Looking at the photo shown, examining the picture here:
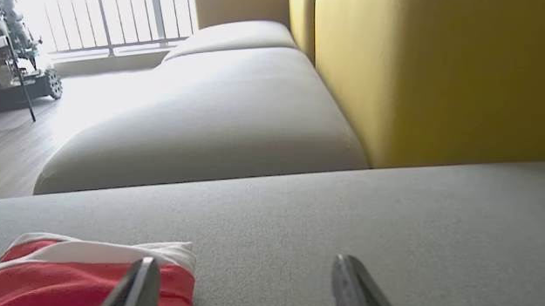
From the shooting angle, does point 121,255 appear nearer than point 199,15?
Yes

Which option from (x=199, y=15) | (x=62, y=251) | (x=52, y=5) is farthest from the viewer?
(x=52, y=5)

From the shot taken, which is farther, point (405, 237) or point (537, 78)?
point (537, 78)

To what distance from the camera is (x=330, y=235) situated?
0.34 meters

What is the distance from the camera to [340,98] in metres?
0.93

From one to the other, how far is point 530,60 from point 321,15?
0.81 metres

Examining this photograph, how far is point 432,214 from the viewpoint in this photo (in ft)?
1.22

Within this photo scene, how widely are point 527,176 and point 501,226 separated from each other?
0.392 ft

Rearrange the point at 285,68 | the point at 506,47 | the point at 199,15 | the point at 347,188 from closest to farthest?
the point at 347,188, the point at 506,47, the point at 285,68, the point at 199,15

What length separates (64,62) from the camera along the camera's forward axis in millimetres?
3081

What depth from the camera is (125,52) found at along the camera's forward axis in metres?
3.16

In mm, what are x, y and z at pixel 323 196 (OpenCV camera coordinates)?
(47, 41, 410)

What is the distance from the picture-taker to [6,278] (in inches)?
9.76

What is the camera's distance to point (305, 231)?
1.150ft

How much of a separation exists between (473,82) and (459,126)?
57 millimetres

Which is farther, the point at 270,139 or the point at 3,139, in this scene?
the point at 3,139

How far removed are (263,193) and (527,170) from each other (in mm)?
272

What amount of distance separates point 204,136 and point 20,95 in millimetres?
2142

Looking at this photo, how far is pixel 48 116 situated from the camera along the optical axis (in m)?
2.17

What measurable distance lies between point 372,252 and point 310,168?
33.3 cm

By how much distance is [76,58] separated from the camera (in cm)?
314.6

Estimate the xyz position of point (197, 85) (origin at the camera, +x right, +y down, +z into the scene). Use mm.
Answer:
(-174, -155, 1010)

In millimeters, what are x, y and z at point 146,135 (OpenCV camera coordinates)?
(-213, -30, 720)
